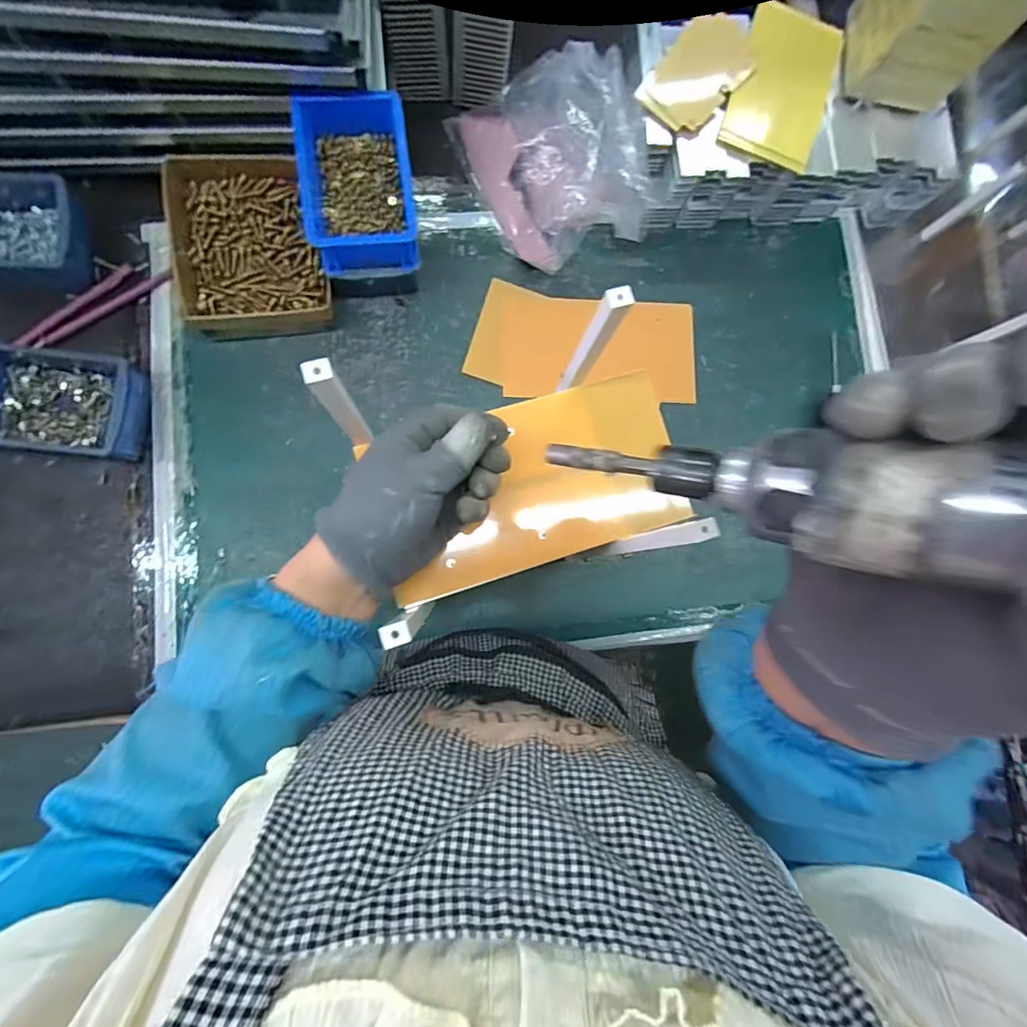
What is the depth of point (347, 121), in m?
0.44
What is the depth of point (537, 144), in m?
0.49
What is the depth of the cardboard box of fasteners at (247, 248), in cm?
50.4
